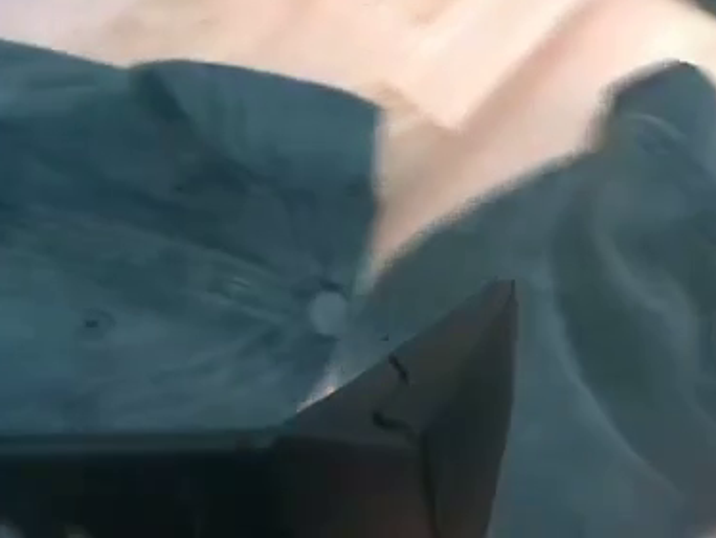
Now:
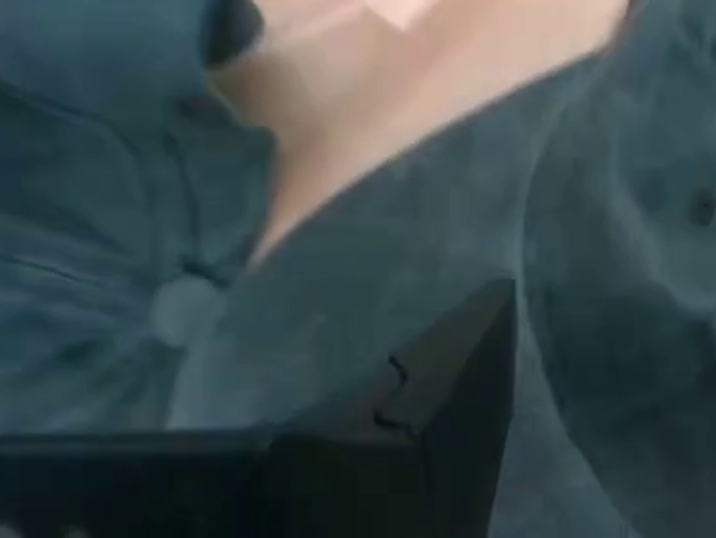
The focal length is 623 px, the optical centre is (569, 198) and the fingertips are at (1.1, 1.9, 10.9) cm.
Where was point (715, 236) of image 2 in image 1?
[658, 272]
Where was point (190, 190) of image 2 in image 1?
[322, 236]
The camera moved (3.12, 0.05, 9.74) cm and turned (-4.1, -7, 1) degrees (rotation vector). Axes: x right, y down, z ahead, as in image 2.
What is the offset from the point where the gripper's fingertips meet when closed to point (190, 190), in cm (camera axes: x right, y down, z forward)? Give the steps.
Match in image 1: (322, 236)
Lens distortion: small
Corrected for the turn = (322, 236) rotated by (4.1, 7, -1) degrees = (407, 194)
Disparity in x = 407 − 190 = 217 px
Pixels from centre = 407 − 569 = -162 px
Depth = (focal length × move right − pixels from centre × move ahead) ÷ disparity = (623 × 3.12 − (-162) × 9.74) ÷ 217 = (1943.76 − (-1577.88)) ÷ 217 = 3521.64 ÷ 217 = 16.2 cm
Right of the camera = (x − centre x) × depth ÷ focal length = (190 − 569) × 16.2 ÷ 623 = -9.9 cm
Down from the camera = (y − centre y) × depth ÷ focal length = (190 − 198) × 16.2 ÷ 623 = -0.2 cm
From the fingertips = (right, down, depth) − fingertips = (-9.9, -0.2, 16.2) − (1.1, 1.9, 10.9) = (-11.0, -2.1, 5.3) cm
Between the fingers? no
